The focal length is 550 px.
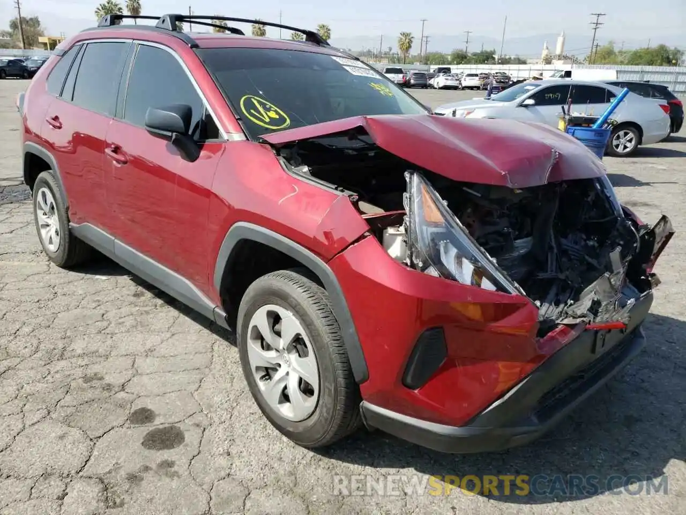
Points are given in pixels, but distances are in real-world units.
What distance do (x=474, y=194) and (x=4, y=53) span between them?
56121 mm

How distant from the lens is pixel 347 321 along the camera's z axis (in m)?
2.16

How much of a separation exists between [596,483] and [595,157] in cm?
164

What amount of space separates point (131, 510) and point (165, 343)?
1.43 m

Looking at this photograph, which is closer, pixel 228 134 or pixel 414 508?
pixel 414 508

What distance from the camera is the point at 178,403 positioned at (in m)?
2.89

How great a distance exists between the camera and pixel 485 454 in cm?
261

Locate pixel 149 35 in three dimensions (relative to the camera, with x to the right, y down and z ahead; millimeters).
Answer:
(-1224, -1404, 3469)

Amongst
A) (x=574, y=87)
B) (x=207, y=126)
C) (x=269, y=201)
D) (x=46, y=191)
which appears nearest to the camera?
(x=269, y=201)

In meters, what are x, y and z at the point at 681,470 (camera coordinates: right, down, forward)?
(1.55, 0.98, 2.51)

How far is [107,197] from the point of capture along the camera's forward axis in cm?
358

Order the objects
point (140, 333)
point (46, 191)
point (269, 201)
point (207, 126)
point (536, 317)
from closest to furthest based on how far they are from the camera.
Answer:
point (536, 317) < point (269, 201) < point (207, 126) < point (140, 333) < point (46, 191)

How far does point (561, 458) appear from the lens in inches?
101

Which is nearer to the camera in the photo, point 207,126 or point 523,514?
point 523,514

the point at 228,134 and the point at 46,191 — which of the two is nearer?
the point at 228,134

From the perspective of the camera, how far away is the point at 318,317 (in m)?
2.24

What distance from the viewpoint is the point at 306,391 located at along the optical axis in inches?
99.8

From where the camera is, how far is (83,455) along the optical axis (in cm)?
247

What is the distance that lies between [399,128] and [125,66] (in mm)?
2194

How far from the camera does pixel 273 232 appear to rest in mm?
2408

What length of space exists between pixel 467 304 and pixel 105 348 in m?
2.42

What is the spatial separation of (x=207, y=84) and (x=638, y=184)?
8244 mm

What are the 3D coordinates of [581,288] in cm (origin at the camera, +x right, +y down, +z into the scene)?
(117, 15, 269)
